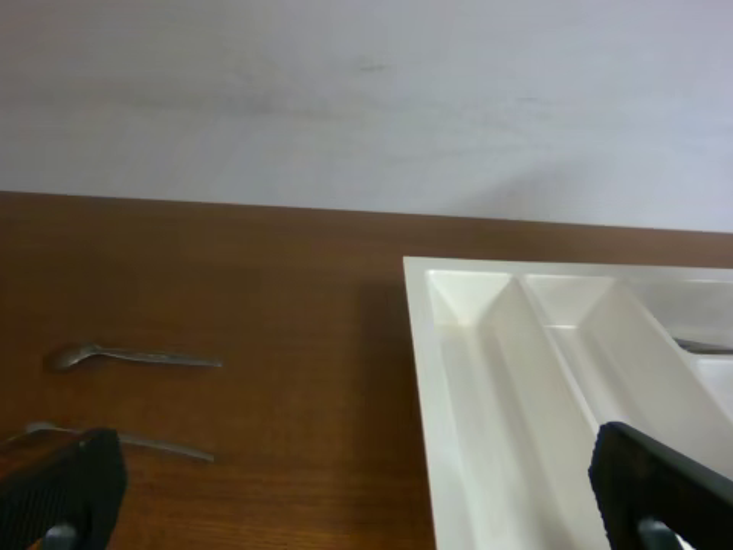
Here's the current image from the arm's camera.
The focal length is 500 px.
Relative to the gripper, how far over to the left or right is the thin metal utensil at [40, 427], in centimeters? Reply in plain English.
Lining my fingers up with the thin metal utensil at [40, 427] takes a sideways move of 20 cm left.
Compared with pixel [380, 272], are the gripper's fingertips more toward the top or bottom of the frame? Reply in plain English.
The gripper's fingertips are nearer the bottom of the frame than pixel [380, 272].
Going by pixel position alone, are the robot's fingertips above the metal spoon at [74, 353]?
No.
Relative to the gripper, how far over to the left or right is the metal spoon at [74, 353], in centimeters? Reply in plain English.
Lining my fingers up with the metal spoon at [74, 353] takes a sideways move of 22 cm left.
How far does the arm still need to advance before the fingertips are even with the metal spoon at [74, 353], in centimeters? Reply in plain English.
The forward distance from the fingertips along the tool axis to the metal spoon at [74, 353] is 24 cm.
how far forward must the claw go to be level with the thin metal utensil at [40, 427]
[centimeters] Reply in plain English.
Only counting the approach direction, the thin metal utensil at [40, 427] is forward of the fingertip plane by 17 cm.
